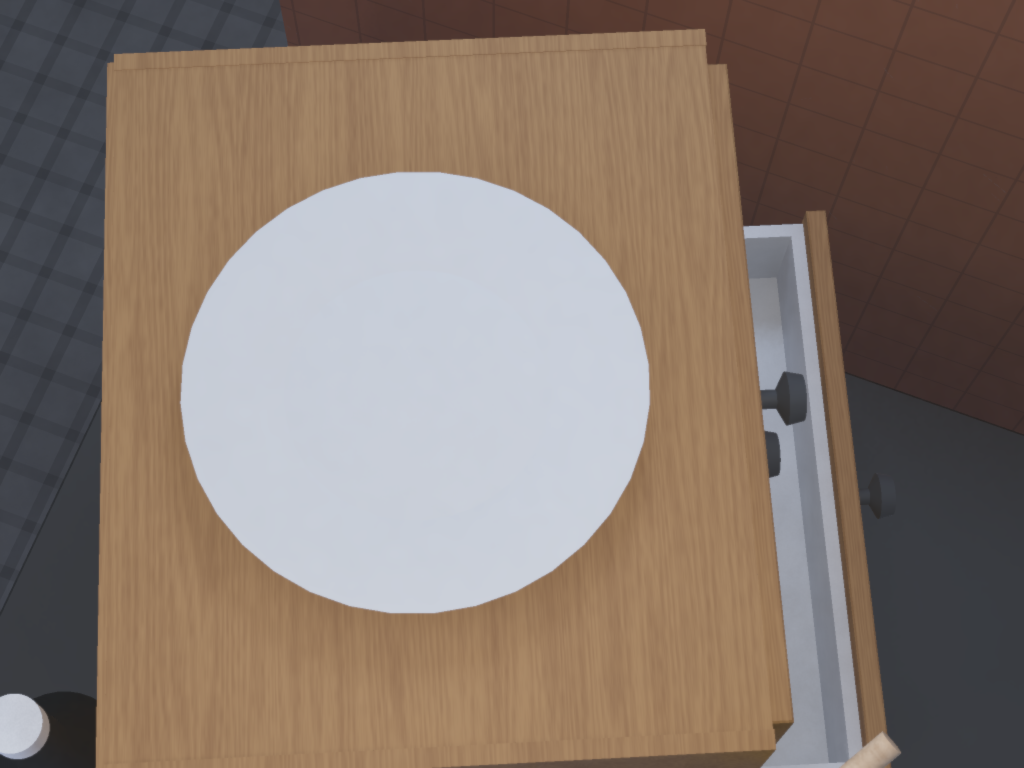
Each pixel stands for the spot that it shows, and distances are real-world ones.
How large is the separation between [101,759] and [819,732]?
1.548ft

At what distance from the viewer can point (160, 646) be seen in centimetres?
90.4

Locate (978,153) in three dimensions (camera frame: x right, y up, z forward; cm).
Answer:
(31.0, 15.3, 130.7)

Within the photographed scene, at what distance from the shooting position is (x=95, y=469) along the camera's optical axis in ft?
4.397

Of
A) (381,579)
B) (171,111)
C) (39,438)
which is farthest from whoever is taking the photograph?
(39,438)

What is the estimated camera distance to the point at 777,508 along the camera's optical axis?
4.016 feet

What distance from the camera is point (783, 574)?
1210mm

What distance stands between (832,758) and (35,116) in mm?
1281

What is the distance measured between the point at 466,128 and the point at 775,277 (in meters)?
0.347

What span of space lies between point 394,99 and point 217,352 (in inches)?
6.49

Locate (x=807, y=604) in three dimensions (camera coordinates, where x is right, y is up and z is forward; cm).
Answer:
(18.1, -13.5, 120.4)

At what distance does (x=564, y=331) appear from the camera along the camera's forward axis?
949 mm

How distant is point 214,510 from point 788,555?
0.426 m

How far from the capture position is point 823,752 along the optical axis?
1.174 m

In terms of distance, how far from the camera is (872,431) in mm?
1355

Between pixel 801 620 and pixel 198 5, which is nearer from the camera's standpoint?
pixel 801 620

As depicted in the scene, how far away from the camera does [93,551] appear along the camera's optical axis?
1.321 metres

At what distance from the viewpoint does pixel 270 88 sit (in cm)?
100.1

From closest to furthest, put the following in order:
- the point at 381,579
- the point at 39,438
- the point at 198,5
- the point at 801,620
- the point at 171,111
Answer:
the point at 381,579 → the point at 171,111 → the point at 801,620 → the point at 39,438 → the point at 198,5

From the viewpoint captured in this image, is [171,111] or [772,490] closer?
[171,111]

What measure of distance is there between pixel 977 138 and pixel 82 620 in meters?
0.671

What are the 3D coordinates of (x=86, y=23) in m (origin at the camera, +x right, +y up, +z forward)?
(-0.464, 0.393, 2.143)

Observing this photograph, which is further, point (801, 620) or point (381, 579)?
point (801, 620)
